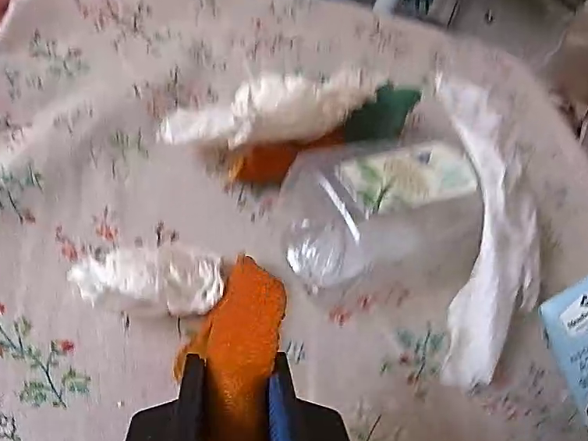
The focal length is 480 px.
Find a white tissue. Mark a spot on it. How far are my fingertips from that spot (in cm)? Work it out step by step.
Where the fingertips would meet: at (227, 374), depth ~ 13.1 cm
White tissue: at (177, 280), depth ~ 19.4 cm
Ahead = object depth - fingertip depth = 19.4 - 13.1 = 6.3 cm
Right of the fingertips ~ -2.0 cm
Down from the fingertips ~ -2.2 cm
Total distance = sqrt(ahead**2 + right**2 + down**2) = sqrt(6.3**2 + (-2.0)**2 + (-2.2)**2) = 7.0 cm
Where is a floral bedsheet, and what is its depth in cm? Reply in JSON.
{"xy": [17, 382], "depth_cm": 16.8}
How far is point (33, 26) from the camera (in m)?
0.284
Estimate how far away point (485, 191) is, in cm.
19.6
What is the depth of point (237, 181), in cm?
24.7
